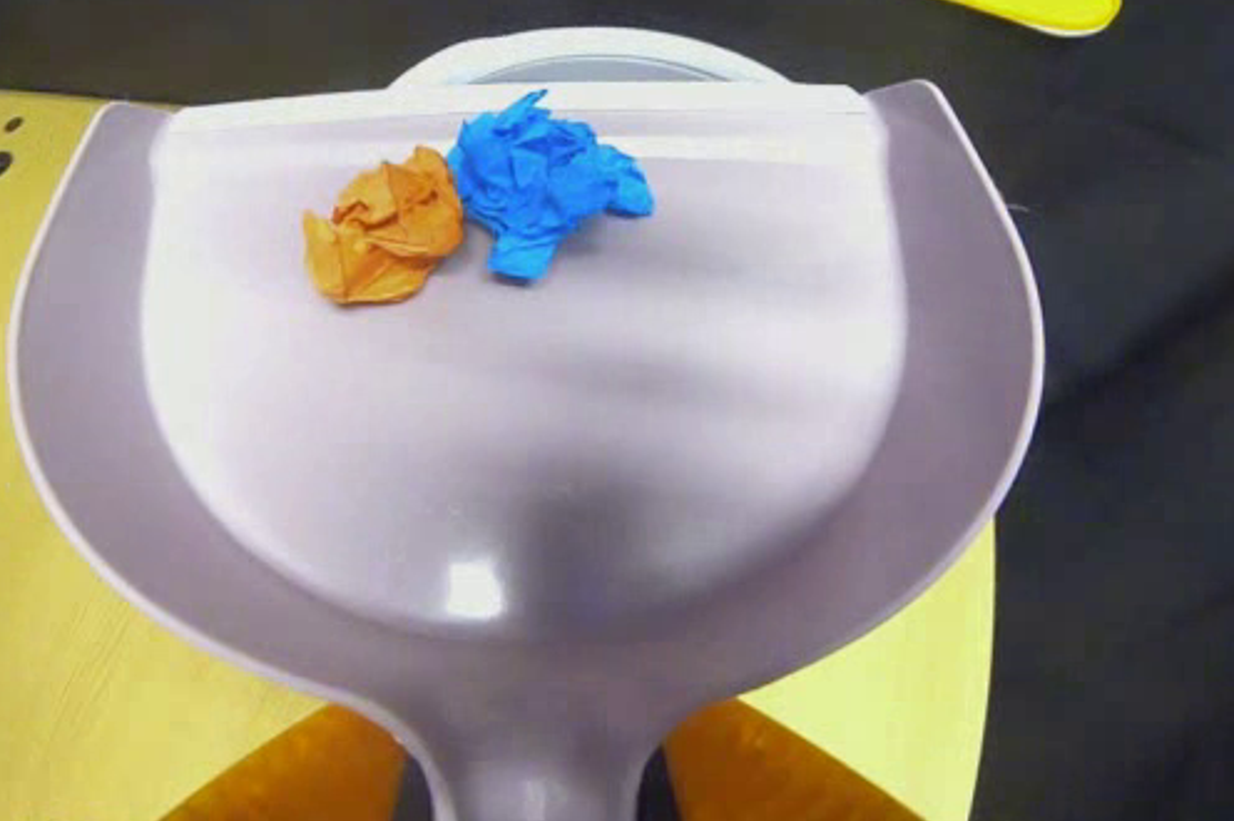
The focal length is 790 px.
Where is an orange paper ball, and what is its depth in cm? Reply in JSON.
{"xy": [381, 232], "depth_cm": 17.0}
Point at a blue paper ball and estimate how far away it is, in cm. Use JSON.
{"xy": [551, 180], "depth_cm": 16.6}
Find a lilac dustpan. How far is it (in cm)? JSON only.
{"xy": [531, 406], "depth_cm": 16.2}
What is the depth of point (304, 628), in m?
0.13
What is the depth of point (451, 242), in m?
0.17
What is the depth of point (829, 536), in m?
0.14
